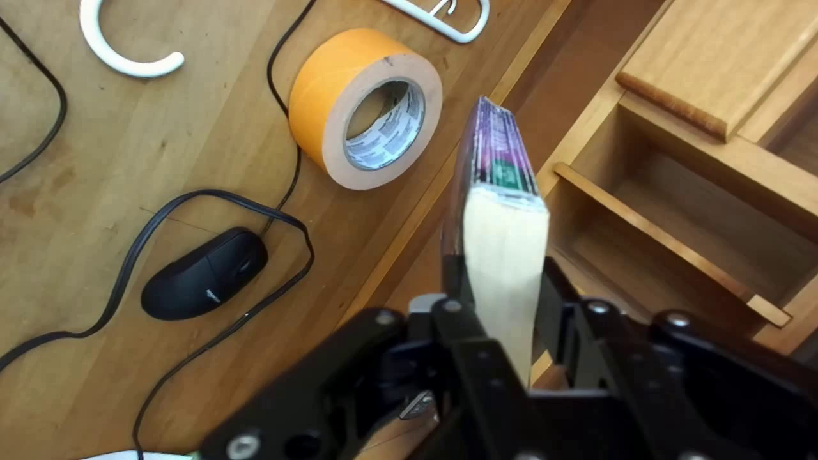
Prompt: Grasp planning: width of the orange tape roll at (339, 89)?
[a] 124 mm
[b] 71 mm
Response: a

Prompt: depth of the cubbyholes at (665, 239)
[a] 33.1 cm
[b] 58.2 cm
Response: a

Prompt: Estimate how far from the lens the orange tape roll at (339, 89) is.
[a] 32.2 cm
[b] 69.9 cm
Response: a

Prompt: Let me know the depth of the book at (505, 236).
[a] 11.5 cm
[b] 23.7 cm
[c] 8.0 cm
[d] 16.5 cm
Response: d

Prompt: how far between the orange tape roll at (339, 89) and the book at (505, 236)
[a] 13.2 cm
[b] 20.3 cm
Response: b

